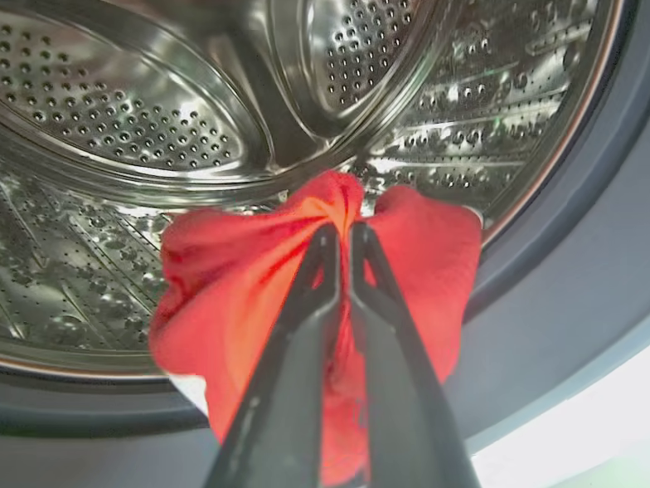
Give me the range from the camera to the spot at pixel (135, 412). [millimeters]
206 mm.

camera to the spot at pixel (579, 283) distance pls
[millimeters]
202 mm, roughly.

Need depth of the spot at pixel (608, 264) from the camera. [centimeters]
About 19.2 cm.

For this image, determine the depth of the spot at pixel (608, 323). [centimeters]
Close to 18.7 cm.

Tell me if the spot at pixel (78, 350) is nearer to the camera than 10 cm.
No.

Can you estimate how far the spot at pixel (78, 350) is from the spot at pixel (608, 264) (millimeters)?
It comes to 265 mm.

